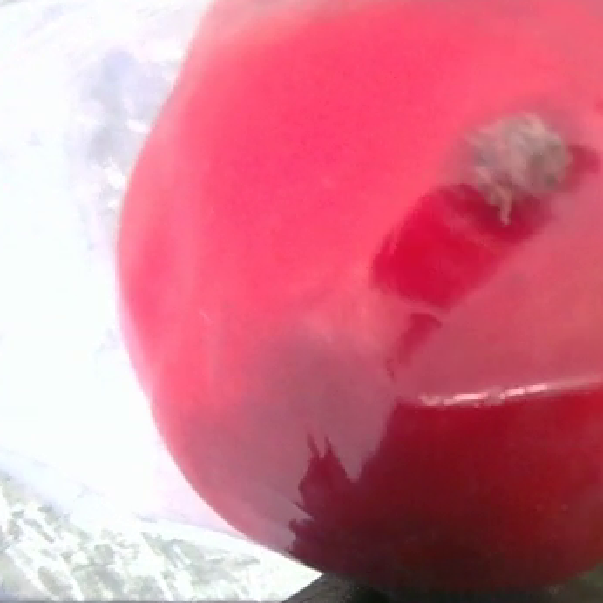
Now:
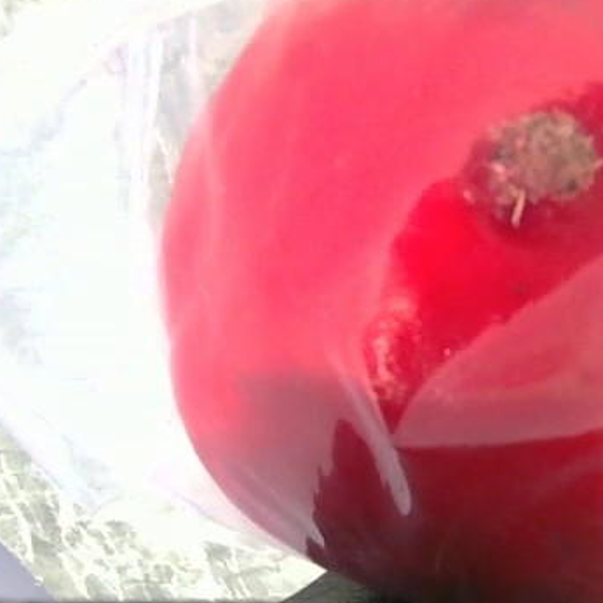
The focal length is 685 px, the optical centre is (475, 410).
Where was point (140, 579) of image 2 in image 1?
[85, 563]
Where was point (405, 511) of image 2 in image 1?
moved
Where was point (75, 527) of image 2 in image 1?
[13, 519]
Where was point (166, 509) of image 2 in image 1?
[87, 485]
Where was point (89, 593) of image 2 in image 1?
[47, 587]
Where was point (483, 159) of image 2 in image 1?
moved
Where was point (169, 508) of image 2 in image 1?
[90, 482]
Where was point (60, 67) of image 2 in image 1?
out of view
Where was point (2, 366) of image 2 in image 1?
out of view
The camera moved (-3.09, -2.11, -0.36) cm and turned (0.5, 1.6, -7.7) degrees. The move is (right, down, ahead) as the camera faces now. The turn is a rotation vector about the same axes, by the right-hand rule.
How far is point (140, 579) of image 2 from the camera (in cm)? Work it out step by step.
Same point in image 1: (85, 563)
Lens distortion: small
With the camera's turn undone = (85, 563) rotated by (-0.5, -1.6, 7.7) degrees = (41, 516)
Disparity in x = 41 − 140 = -99 px
Pixels from centre = 41 − 475 = -434 px
Depth = (focal length × move right − pixels from centre × move ahead) / disparity = (685 × (-3.09) − (-434) × (-0.36)) / (-99) = (-2116.65 − 156.24) / (-99) = -2272.89 / (-99) = 23.0 cm
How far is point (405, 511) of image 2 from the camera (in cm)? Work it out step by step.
Same point in image 1: it moved, so can't triangulate
Estimated depth ≈ 8.7 cm
